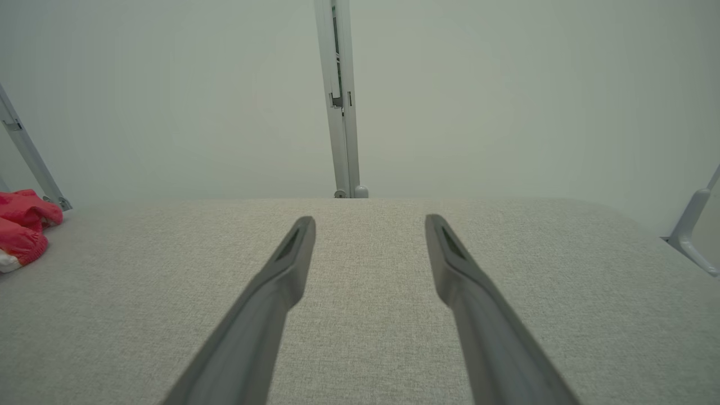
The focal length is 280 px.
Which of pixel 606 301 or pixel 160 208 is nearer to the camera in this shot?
pixel 606 301

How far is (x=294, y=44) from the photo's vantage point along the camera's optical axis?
0.640 meters

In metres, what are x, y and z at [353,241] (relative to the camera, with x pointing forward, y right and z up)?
(0.359, -0.009, -0.050)

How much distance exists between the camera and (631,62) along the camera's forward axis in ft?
1.912

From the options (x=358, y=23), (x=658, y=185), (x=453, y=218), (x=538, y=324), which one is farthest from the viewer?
(x=658, y=185)

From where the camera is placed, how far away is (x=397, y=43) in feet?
2.052

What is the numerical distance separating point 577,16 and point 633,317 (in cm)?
62.1

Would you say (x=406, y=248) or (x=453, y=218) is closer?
(x=406, y=248)

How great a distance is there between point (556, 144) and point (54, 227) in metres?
1.059

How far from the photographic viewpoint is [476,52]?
2.018 feet

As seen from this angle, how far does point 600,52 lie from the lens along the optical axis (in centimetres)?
58.3

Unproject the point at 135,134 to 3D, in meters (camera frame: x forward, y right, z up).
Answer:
(0.781, -0.648, 0.196)

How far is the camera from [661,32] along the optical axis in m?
0.548

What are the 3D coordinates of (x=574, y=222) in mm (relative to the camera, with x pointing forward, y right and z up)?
(385, 298, -28)

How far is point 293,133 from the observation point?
0.738 m

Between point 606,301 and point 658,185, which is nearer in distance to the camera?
point 606,301

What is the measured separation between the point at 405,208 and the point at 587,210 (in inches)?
10.89

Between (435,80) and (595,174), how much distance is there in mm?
484

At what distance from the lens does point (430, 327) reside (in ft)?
0.804

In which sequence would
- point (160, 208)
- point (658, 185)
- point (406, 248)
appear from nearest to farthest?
point (406, 248), point (160, 208), point (658, 185)

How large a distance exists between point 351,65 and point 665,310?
2.184 feet

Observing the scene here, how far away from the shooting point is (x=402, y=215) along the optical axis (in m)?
0.415

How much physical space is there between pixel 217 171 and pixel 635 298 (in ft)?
2.950
